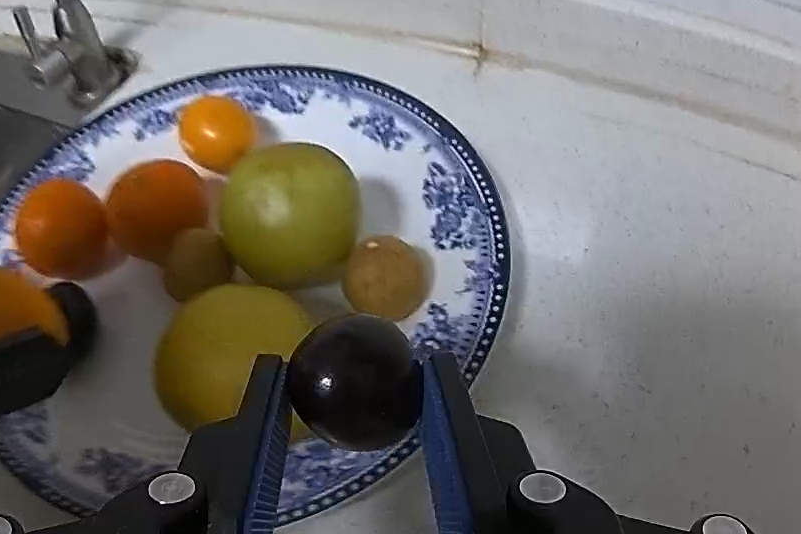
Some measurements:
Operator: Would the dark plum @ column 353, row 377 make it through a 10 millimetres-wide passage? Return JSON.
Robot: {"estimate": false}
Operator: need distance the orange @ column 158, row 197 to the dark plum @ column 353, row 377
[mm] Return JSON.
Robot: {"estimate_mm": 134}
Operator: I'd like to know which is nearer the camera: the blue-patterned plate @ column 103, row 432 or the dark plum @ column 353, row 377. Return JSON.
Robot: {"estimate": "dark plum"}
